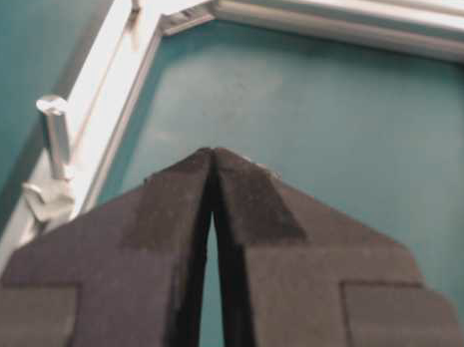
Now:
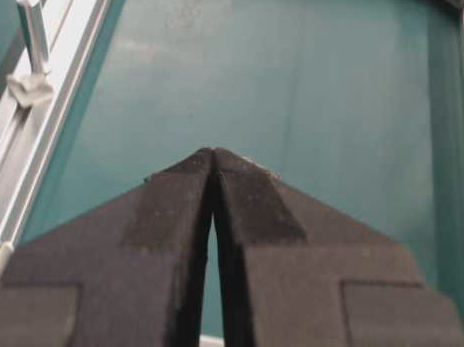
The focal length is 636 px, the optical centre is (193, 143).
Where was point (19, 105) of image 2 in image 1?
[36, 219]
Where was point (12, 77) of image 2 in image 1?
[28, 185]
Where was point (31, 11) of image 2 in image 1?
[53, 116]
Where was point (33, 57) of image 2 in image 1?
[54, 160]
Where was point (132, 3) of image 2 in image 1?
[168, 86]
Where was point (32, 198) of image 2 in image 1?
hidden
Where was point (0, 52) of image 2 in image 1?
[22, 139]
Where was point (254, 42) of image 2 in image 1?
[302, 137]
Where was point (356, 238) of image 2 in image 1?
on the gripper
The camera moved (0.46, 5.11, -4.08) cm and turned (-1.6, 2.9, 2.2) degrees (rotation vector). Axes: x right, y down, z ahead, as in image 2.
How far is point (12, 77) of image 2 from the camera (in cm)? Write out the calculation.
In image 1: (28, 185)
Lens distortion: small
With the camera's turn undone = (28, 185) rotated by (1.6, -2.9, -2.2) degrees = (-5, 175)
Shift in y = 175 - 77 = 98 px
Pixels from centre = 175 - 143 = 32 px
Depth = (focal length * move down - pixels from centre * move ahead) / shift = (636 * 5.11 - 32 * (-4.08)) / 98 = (3249.96 - (-130.56)) / 98 = 3380.52 / 98 = 34.5 cm
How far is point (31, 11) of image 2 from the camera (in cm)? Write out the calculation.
In image 1: (53, 116)
Lens distortion: small
With the camera's turn undone = (53, 116) rotated by (1.6, -2.9, -2.2) degrees = (17, 104)
Shift in y = 104 - 11 = 93 px
Pixels from centre = 104 - 143 = -39 px
Depth = (focal length * move down - pixels from centre * move ahead) / shift = (636 * 5.11 - (-39) * (-4.08)) / 93 = (3249.96 - 159.12) / 93 = 3090.84 / 93 = 33.2 cm
